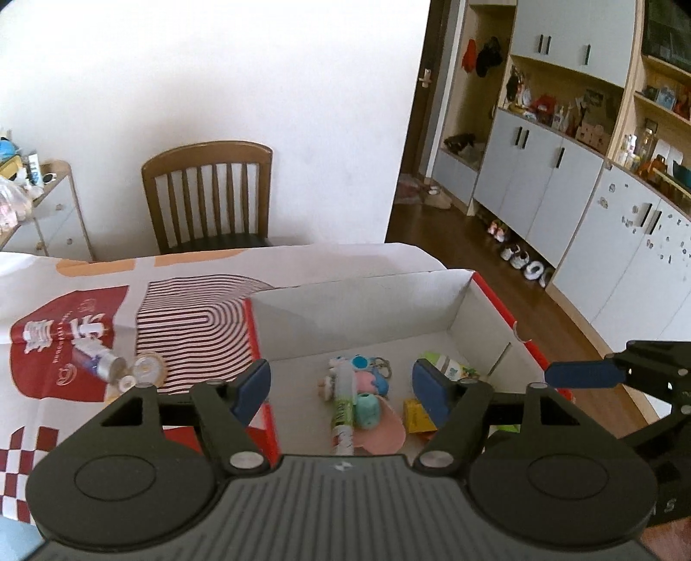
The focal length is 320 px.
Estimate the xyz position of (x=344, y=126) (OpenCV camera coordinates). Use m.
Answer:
(0.007, -0.579, 1.065)

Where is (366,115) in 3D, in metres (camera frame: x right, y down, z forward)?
(0.088, -0.626, 1.056)

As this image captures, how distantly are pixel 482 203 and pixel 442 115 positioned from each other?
92.7 centimetres

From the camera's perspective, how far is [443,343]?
1.405ft

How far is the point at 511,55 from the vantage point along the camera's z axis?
1.636m

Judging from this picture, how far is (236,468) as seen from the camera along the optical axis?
0.055 metres

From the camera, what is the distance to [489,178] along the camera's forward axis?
2.203m

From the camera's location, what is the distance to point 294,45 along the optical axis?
2.682 feet

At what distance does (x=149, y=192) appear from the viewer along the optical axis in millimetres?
895

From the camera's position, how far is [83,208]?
899mm

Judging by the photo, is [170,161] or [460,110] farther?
[460,110]

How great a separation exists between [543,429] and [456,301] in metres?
0.365

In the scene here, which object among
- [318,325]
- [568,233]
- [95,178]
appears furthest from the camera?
[568,233]

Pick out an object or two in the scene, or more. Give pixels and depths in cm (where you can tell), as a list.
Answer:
- toy keychain [366, 370]: 36.6 cm
- pink dish [385, 436]: 30.6 cm
- small silver bottle [97, 360]: 29.0 cm
- yellow carton [417, 416]
- green-and-white tube [343, 409]: 29.6 cm
- wooden chair [207, 198]: 106.8 cm

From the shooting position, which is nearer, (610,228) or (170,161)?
(170,161)

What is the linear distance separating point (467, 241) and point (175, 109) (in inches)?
80.67

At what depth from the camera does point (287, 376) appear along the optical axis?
0.362m

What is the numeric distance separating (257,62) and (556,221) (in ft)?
6.119
